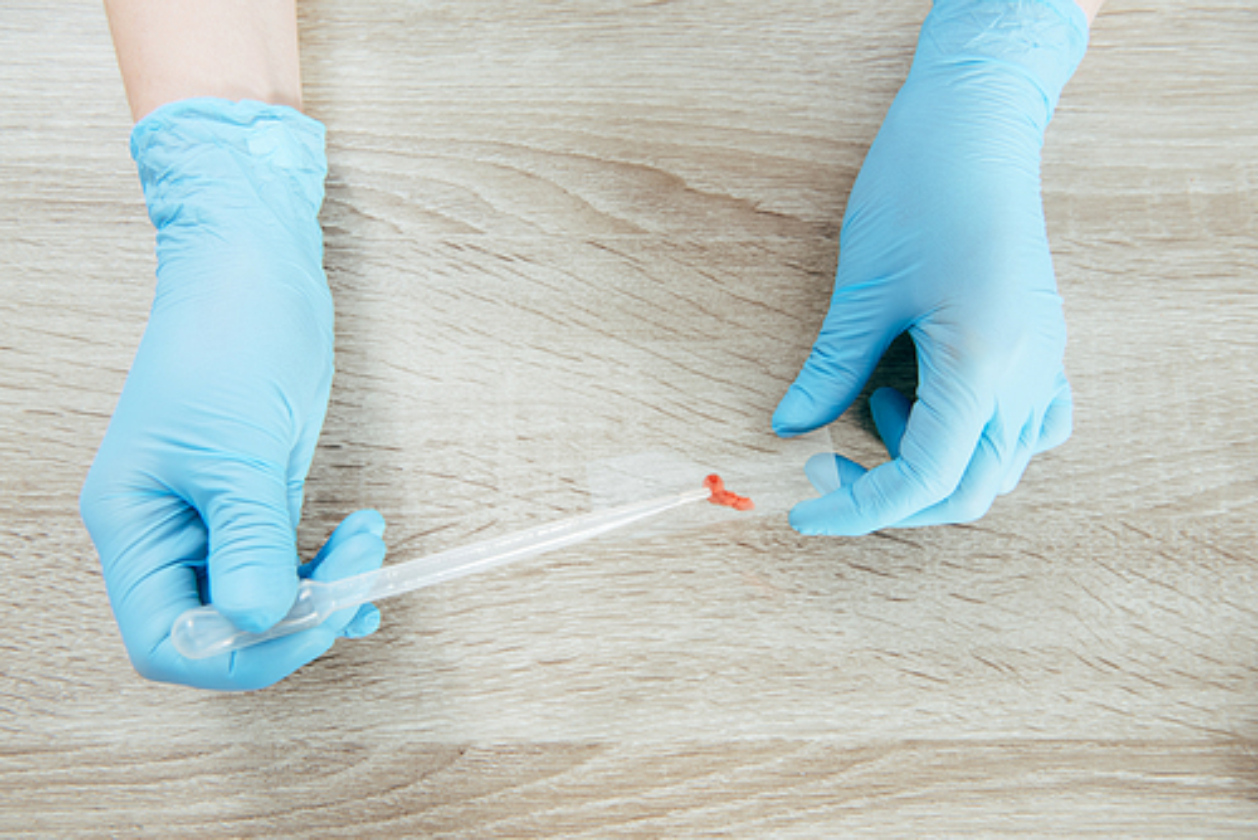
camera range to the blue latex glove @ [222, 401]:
0.206 m
